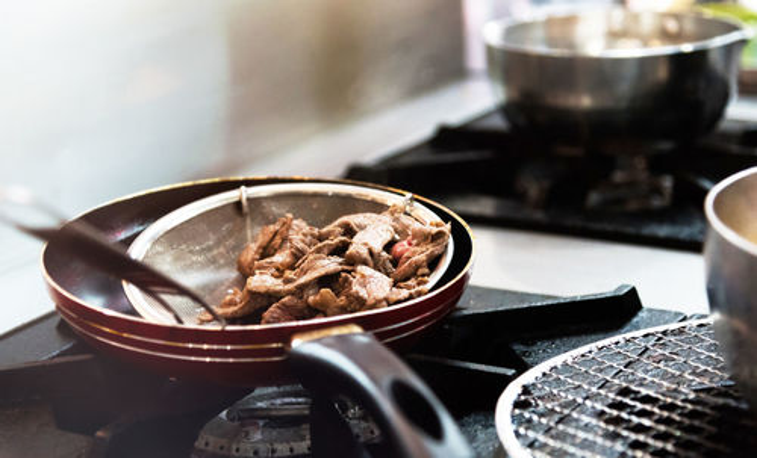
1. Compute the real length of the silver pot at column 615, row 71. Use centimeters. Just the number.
21.5
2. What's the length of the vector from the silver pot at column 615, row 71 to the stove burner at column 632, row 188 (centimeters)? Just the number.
13.0
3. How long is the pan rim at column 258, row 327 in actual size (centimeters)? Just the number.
25.0
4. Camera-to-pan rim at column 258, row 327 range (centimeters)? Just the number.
74.8
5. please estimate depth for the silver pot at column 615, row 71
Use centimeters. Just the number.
110.7
